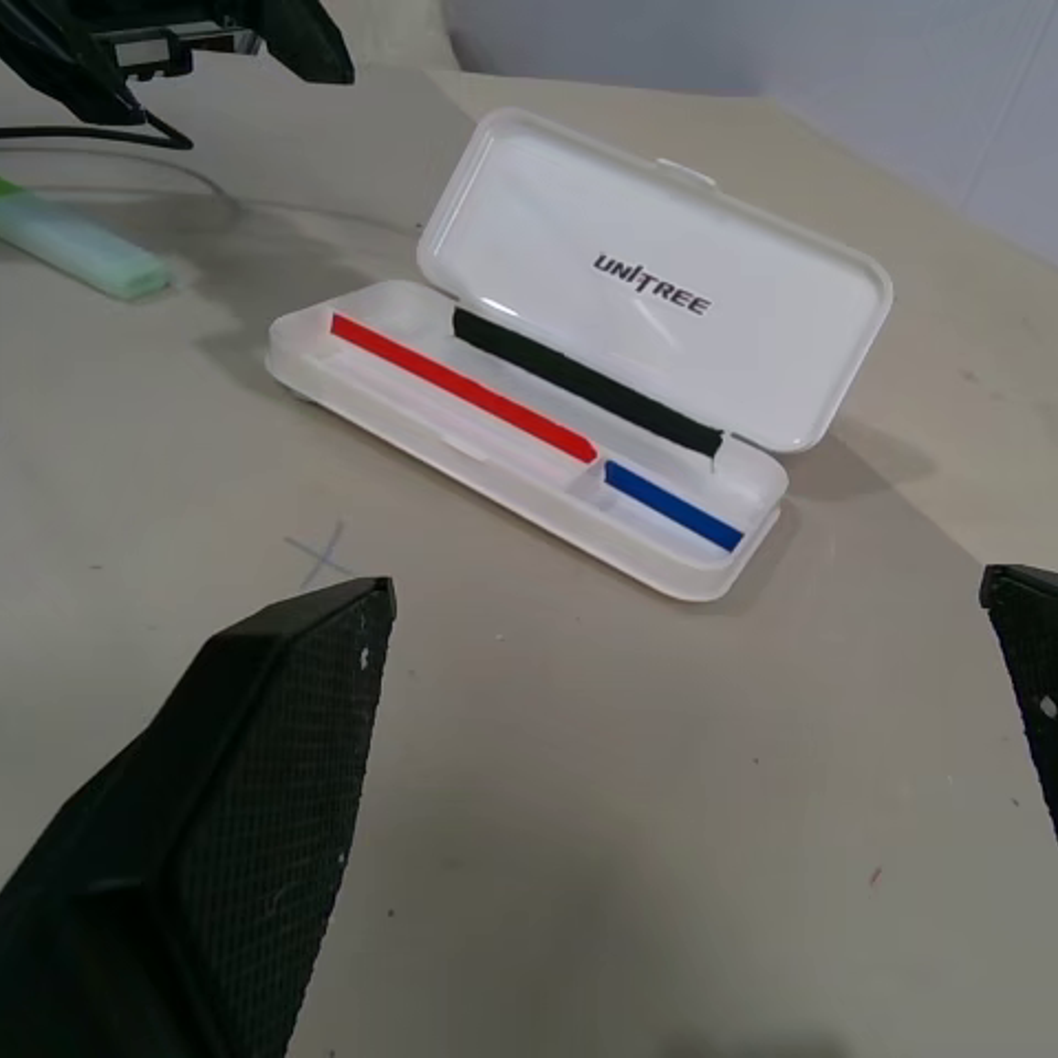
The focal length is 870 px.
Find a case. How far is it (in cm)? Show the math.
Pixel: (607, 254)
Endpoints: (486, 494), (668, 162)
Size in pixels = sqrt((668 - 486)**2 + (494 - 162)**2) = 379 px
True size ~ 13.8 cm
Depth = focal length * true size / size in pixels = 870 * 13.8 / 379 = 31.7 cm
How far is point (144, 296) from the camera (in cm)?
35.0
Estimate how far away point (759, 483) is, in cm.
31.4
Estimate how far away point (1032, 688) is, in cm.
9.2
